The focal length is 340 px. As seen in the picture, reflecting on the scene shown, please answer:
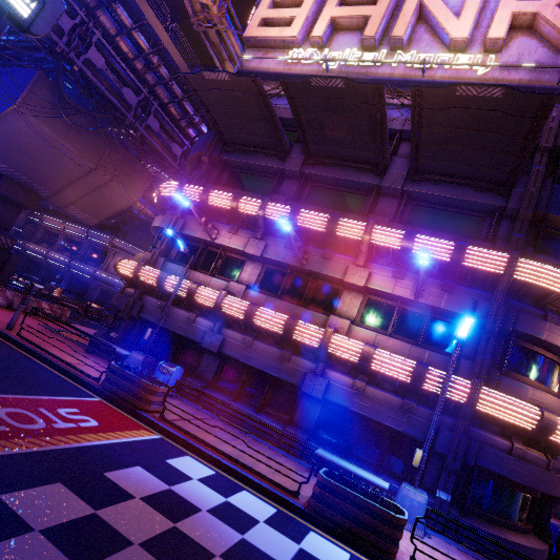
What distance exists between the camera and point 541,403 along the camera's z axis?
408 inches

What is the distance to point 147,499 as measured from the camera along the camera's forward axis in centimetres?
611

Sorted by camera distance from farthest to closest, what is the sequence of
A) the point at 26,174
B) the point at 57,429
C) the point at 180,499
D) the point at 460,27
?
the point at 26,174 → the point at 460,27 → the point at 57,429 → the point at 180,499

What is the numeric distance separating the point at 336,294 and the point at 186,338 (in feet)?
23.8

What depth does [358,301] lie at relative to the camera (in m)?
13.8

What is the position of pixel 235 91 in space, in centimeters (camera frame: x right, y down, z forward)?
(-181, -794, 1491)

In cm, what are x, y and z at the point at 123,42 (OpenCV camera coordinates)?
(-920, -1403, 2146)

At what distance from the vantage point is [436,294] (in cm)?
1240

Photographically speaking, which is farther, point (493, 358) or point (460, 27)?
point (460, 27)

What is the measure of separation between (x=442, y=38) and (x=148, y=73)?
19278 mm

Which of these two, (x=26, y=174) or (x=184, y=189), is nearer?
(x=184, y=189)

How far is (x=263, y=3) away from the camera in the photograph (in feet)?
63.8

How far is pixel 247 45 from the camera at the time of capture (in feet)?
63.7

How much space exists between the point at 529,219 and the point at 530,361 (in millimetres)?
5265

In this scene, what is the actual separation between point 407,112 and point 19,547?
18.5 m

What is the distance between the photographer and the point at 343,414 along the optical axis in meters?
12.7

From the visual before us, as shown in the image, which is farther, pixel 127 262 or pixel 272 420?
pixel 127 262

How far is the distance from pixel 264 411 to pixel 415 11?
62.3 ft

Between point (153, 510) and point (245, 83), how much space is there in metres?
14.6

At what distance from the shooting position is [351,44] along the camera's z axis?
17.0m

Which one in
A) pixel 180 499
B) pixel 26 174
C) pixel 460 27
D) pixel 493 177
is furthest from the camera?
pixel 26 174

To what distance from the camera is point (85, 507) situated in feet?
17.3

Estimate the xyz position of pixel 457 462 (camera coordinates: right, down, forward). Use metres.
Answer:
(5.65, 5.82, 10.03)
